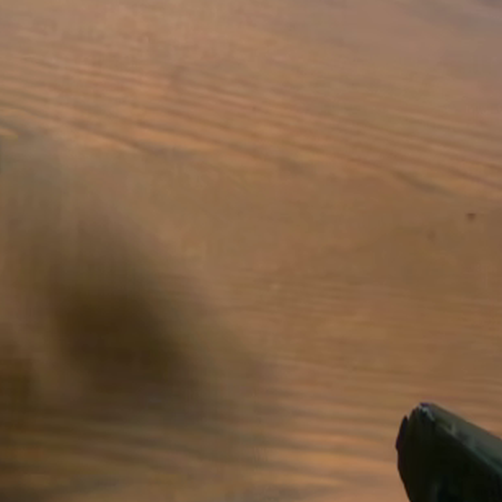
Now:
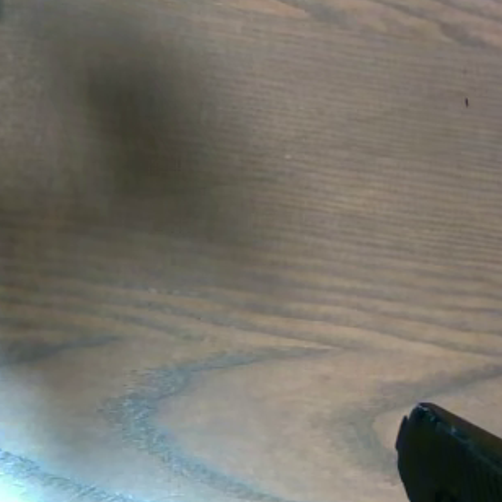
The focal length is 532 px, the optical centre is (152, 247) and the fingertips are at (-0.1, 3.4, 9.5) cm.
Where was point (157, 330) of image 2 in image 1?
[156, 470]
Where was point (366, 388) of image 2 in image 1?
out of view
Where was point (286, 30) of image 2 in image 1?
[258, 179]
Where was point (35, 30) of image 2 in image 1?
[28, 181]
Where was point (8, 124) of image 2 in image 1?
out of view
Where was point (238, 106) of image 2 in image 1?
[223, 244]
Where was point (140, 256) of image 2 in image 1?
[133, 390]
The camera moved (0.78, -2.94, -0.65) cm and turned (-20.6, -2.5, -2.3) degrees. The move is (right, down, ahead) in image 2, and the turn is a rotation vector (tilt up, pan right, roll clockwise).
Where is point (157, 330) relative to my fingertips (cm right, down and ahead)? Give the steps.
Same point in image 1: (156, 470)
Lens distortion: small
With the camera's turn undone = (156, 470) rotated by (20.6, 2.5, 2.3) degrees = (174, 267)
Parallax in y = 267 - 330 = -63 px
Pixels from centre = 267 - 247 = 20 px
Depth = (focal length · move down - pixels from centre · move ahead) / parallax = (532 · (-2.94) - 20 · (-0.65)) / (-63) = (-1564.08 - (-13)) / (-63) = -1551.08 / (-63) = 24.6 cm
Right of the camera = (x - centre x) · depth / focal length = (157 - 152) · 24.6 / 532 = 0.2 cm
Down from the camera = (y - centre y) · depth / focal length = (330 - 247) · 24.6 / 532 = 3.8 cm
From the fingertips = (right, down, depth) - fingertips = (0.2, 3.8, 24.6) - (-0.1, 3.4, 9.5) = (0.3, 0.4, 15.1) cm
If I closed now, would that point be between the fingertips? no
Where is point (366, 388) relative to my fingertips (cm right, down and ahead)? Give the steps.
Same point in image 1: out of view, so can't triangulate
Estimated depth ≈ 26.0 cm
Right of the camera = (x - centre x) · depth / focal length = (366 - 152) · 26.0 / 532 = 10.5 cm
Down from the camera = (y - centre y) · depth / focal length = (388 - 247) · 26.0 / 532 = 6.9 cm
From the fingertips = (right, down, depth) - fingertips = (10.5, 6.9, 26.0) - (-0.1, 3.4, 9.5) = (10.6, 3.5, 16.5) cm
If I closed now, would that point be between the fingertips? no
